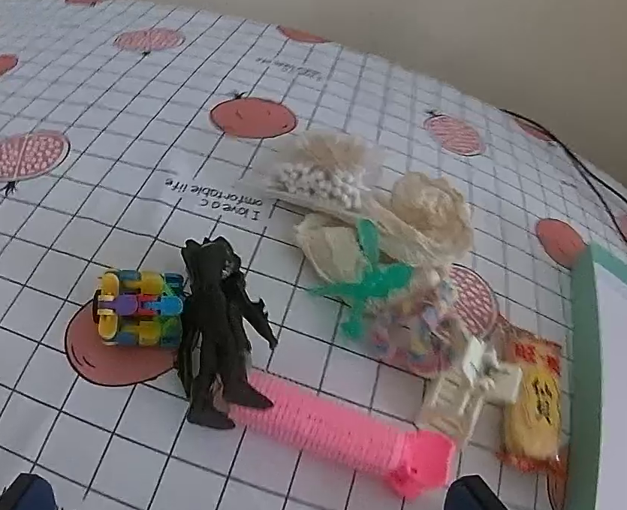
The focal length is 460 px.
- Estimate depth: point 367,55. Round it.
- 0.51 meters
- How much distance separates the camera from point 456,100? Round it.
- 0.49 meters
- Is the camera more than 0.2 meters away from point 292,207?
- yes
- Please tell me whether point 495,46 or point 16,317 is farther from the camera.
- point 495,46
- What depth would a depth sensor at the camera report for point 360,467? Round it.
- 0.19 meters
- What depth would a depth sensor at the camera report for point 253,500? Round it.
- 0.19 meters
